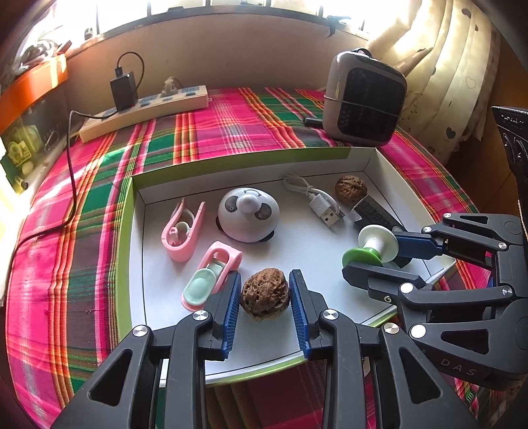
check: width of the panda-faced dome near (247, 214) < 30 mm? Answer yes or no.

No.

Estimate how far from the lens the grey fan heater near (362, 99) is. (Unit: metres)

Approximately 0.200 m.

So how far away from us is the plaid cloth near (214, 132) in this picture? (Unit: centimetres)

Approximately 24.2 cm.

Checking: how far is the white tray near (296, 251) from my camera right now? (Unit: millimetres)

Approximately 147 mm.

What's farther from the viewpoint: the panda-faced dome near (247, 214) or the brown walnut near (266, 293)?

The panda-faced dome.

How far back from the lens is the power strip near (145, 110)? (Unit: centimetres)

Approximately 25.7 cm.

